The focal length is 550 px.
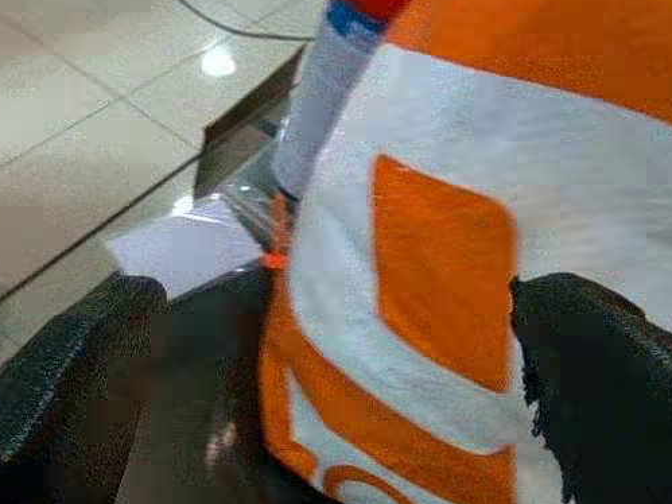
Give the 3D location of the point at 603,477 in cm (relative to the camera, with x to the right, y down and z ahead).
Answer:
(3.8, 3.2, 8.1)

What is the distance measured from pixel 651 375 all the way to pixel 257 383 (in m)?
0.202

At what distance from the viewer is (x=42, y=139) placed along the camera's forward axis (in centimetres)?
106.5

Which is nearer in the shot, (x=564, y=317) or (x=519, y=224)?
(x=564, y=317)

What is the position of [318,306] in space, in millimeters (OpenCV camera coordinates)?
(-6, 17, 172)

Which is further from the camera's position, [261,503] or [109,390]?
[261,503]

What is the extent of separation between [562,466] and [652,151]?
58 millimetres

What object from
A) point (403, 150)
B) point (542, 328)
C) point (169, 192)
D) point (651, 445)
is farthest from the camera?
point (169, 192)

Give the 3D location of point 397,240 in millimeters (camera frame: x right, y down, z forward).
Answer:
(16, -3, 143)

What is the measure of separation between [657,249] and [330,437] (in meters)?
0.125

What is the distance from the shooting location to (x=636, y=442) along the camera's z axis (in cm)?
7.4

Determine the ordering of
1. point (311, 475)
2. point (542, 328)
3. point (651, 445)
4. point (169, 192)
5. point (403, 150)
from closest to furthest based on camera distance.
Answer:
1. point (651, 445)
2. point (542, 328)
3. point (403, 150)
4. point (311, 475)
5. point (169, 192)

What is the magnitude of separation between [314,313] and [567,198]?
3.42 inches

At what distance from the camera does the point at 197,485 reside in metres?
0.222

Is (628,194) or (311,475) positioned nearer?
(628,194)

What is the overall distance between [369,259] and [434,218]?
0.081 ft

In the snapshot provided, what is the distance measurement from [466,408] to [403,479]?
0.152 ft

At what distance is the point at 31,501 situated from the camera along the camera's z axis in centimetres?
5.9

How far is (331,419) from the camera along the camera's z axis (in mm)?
188

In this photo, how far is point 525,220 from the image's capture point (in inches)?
4.73

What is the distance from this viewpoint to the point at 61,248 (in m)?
0.920

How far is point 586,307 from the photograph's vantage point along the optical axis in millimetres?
87

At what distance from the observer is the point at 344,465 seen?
195mm
